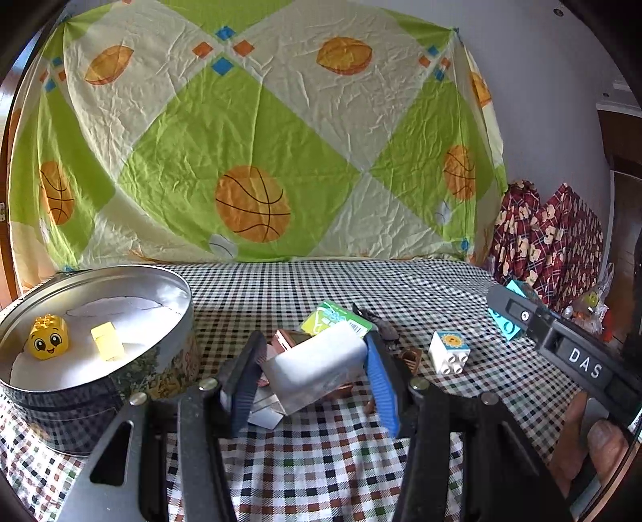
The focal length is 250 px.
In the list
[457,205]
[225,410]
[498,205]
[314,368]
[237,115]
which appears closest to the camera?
[225,410]

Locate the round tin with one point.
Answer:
[100,353]

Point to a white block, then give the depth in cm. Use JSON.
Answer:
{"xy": [316, 366], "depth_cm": 10.3}

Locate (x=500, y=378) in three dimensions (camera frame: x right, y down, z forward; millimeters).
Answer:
(208, 115, 196)

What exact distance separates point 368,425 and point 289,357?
0.112 meters

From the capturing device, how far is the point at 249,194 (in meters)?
0.458

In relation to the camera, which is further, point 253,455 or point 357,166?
point 357,166

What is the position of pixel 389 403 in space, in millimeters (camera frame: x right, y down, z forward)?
(26, 44, 73)

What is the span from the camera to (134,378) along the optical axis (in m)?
0.116

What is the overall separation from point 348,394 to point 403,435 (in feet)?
0.469

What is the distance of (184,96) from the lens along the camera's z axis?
34.4 centimetres

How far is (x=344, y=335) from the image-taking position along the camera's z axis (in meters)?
0.113

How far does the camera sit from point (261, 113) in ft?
1.324

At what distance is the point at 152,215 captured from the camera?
42.8 cm

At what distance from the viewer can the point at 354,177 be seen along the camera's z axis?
0.500 meters

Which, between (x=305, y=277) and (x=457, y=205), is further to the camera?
(x=457, y=205)

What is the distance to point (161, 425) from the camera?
61 millimetres

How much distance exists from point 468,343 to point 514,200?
2.358 ft

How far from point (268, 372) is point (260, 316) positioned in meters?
0.228
